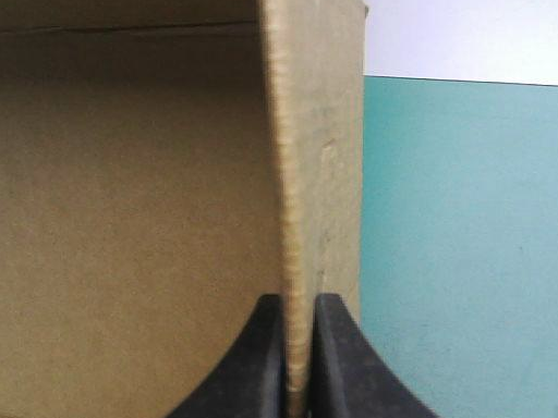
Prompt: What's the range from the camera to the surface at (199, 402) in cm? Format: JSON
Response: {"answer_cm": 7.8}

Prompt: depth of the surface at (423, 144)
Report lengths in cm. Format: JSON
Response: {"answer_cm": 58.6}

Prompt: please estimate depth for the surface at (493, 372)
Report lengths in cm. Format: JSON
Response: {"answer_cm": 44.5}

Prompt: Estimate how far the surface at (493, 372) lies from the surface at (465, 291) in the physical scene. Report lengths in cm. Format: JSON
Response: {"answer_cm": 7.3}

